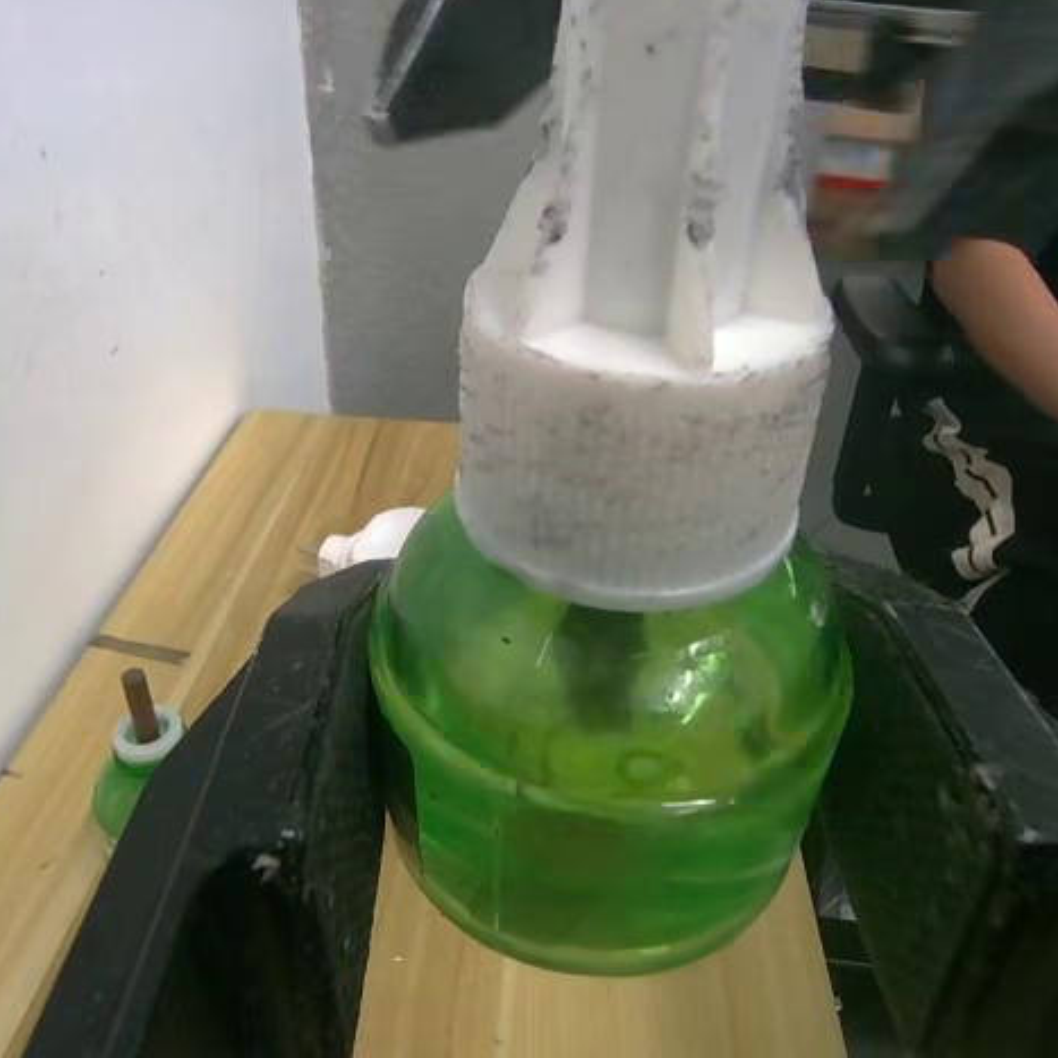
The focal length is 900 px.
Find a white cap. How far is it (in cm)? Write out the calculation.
Position in the image: (644, 334)
Endpoints: (472, 280), (823, 295)
Span in pixels = sqrt((823 - 472)^2 + (295 - 280)^2) = 351 px
True span: about 2.3 cm
Distance from the camera = focal length * true span / span in pixels = 900 * 2.3 / 351 = 5.9 cm
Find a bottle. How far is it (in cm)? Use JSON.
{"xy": [610, 660], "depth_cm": 6.3}
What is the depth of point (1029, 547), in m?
0.824
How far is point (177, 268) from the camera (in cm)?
45.4
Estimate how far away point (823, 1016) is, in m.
0.270
